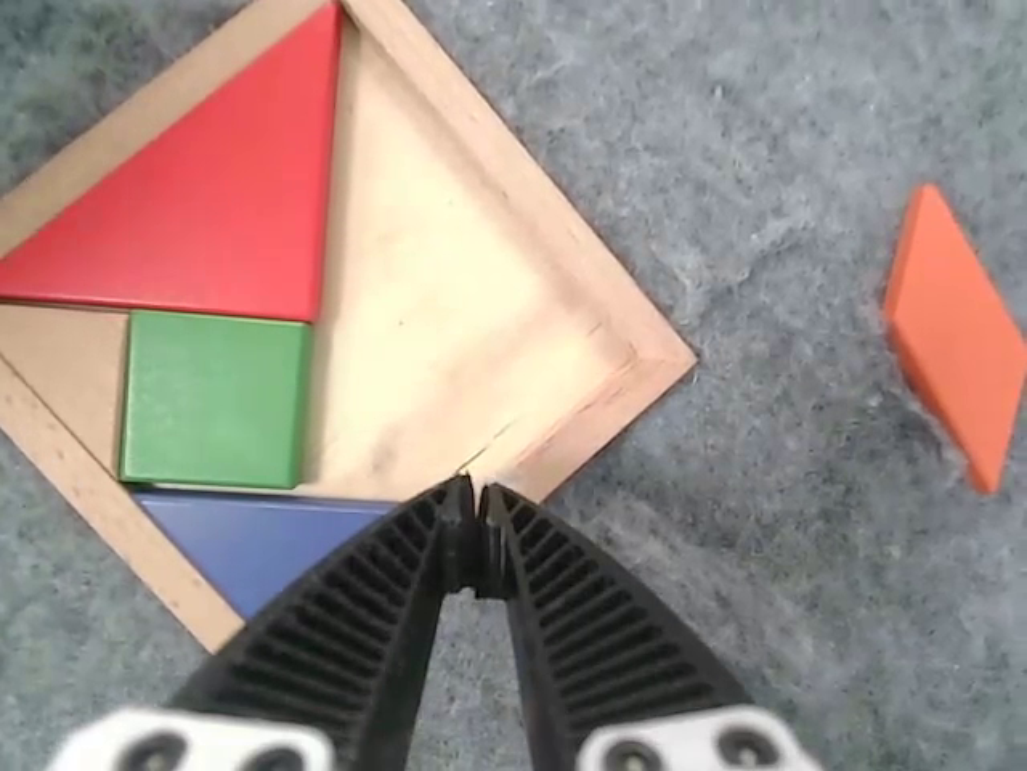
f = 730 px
In the camera's view, should the gripper head right or left to get from the green square @ (217, 397) to the orange parallelogram @ (958, 355)?

right

With col = int(2 * x / width), which index would the violet-blue triangle @ (263, 537) get, column 1 or column 0?

column 0

Which vertical edge of the picture, right or left, is nearest to the green square @ (217, 397)?

left

Is it true or false that the violet-blue triangle @ (263, 537) lies on the side of the orange parallelogram @ (958, 355) opposite the right?

true

Should the camera swing right or left to carry the red triangle @ (211, 209) away from the centre of the view?

right

